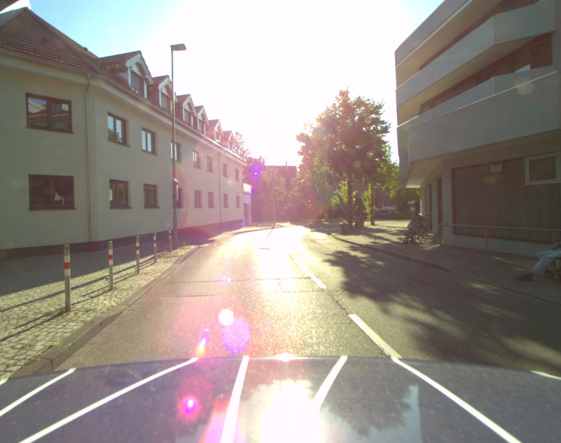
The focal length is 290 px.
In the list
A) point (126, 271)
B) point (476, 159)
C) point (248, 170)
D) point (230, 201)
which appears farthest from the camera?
point (248, 170)

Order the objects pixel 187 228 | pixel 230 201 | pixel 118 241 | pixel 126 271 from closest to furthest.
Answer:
pixel 126 271 < pixel 118 241 < pixel 187 228 < pixel 230 201

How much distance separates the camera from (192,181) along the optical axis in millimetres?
19132

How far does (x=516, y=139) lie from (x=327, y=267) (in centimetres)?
585

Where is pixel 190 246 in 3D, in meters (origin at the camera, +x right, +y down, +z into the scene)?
(-4.59, 1.23, 14.06)

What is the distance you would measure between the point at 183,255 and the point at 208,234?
1001 cm

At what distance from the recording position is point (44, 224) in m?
9.31

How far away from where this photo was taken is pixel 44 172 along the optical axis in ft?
30.3

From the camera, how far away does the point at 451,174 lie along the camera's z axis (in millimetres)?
11771

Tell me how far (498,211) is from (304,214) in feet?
112

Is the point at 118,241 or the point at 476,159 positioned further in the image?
the point at 118,241

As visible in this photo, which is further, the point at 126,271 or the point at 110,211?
the point at 110,211

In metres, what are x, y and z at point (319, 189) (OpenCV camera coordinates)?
(5.00, -4.43, 40.97)

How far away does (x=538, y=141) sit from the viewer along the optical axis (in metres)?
7.71

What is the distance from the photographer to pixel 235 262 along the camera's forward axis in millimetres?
9395

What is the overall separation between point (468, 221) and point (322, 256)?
17.7ft

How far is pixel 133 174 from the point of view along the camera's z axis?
12821 mm

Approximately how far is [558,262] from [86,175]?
13618 mm

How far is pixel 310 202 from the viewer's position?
4305 centimetres

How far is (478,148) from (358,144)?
940cm

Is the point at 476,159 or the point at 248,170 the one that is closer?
the point at 476,159

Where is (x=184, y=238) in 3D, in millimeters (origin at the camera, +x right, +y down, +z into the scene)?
(-6016, 1065, 17294)

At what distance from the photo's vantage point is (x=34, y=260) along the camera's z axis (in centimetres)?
912
